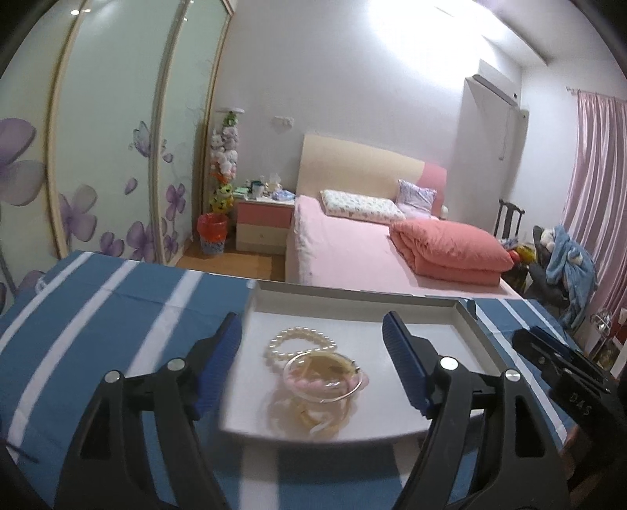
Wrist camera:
Prompt: How far apart, point to point, are the spot at x=212, y=184 and the spot at x=247, y=66 (centimeters)?
Response: 114.2 cm

Prompt: How far apart, point to point, are the spot at x=498, y=181 and the spot at x=154, y=146 (centimeters)?
Response: 343.9 cm

Prompt: How far apart, point to point, are the spot at x=380, y=330 and the spot at x=429, y=283 (centimeters)?
Response: 95.6 cm

Prompt: which one closer to camera, the spot at x=312, y=337 or the spot at x=429, y=283?
Response: the spot at x=312, y=337

Prompt: Determine whether the spot at x=380, y=330 is located at a distance greater than 20 cm from the camera. True or false?
Response: true

